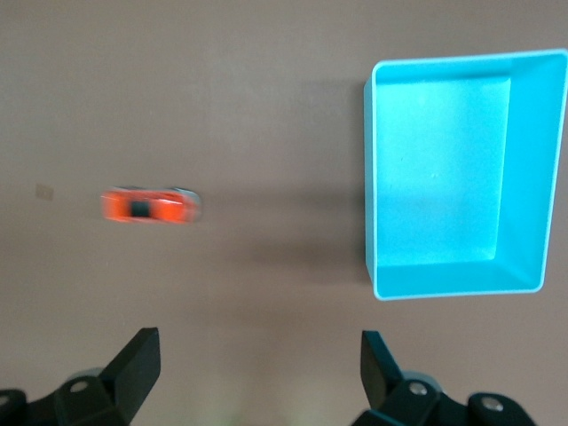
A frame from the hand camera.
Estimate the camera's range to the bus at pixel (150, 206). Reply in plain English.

The depth of the bus at pixel (150, 206) is 54.4 cm.

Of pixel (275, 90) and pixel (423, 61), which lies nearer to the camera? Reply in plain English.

Between pixel (275, 90) and pixel (423, 61), the one closer to the camera is pixel (423, 61).

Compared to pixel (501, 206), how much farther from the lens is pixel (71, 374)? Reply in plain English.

In this image, pixel (71, 374) is behind pixel (501, 206) by roughly 8.4 cm.

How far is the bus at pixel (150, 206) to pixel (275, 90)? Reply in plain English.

The segment joining the bus at pixel (150, 206) and pixel (275, 90) has a length of 26.8 cm.

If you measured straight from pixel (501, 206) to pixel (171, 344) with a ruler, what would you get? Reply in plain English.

The actual distance between pixel (501, 206) and pixel (171, 344) is close to 62.0 cm.

